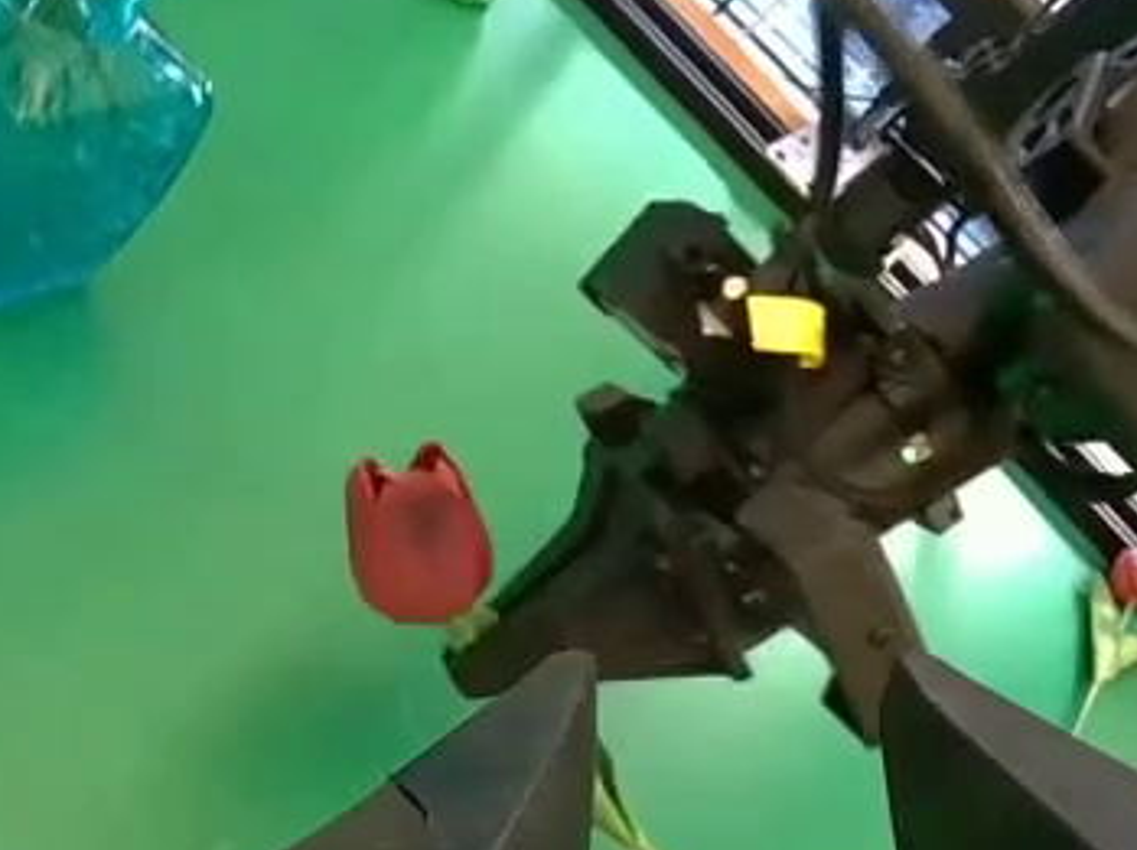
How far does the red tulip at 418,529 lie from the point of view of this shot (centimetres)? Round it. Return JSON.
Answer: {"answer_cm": 27}
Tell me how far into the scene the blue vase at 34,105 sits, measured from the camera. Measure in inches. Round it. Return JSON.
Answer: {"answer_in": 11}
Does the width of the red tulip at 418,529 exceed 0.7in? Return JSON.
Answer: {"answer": true}
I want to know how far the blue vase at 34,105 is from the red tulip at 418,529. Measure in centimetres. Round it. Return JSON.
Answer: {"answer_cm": 15}
